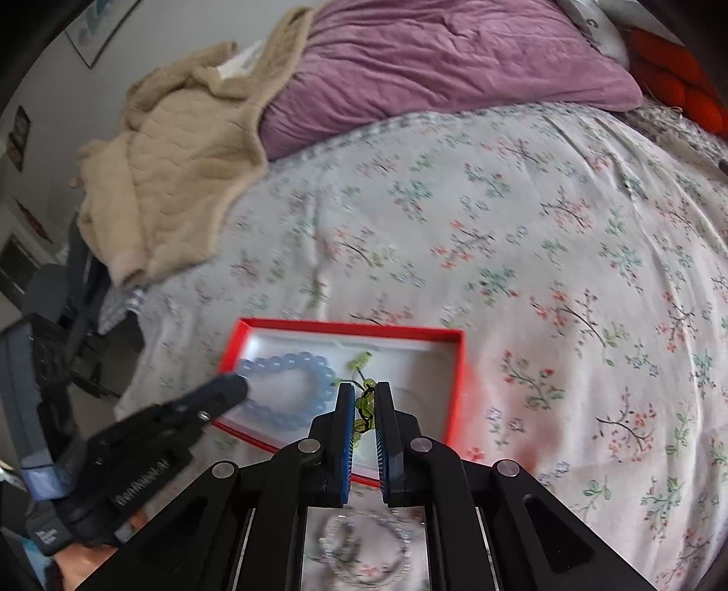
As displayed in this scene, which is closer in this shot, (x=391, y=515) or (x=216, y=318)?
(x=391, y=515)

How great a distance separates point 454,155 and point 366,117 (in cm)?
24.5

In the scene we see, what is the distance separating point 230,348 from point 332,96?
0.464 meters

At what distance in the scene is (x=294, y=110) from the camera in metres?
0.414

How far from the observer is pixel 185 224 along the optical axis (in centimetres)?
46.7

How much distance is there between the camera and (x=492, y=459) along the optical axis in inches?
6.16

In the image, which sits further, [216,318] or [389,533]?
[216,318]

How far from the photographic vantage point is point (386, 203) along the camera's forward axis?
0.277m

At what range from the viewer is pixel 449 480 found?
62mm

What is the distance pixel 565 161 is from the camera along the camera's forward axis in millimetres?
211

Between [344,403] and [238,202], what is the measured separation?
17.34 inches

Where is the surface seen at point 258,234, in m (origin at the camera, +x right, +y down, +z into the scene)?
(-0.143, -0.114, 0.344)

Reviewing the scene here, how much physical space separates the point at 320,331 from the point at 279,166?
419 mm

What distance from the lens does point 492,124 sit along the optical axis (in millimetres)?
273

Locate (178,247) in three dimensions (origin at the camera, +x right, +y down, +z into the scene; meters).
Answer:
(-0.333, -0.129, 0.410)

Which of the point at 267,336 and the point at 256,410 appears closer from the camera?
the point at 256,410

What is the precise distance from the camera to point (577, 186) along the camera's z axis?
0.202 meters
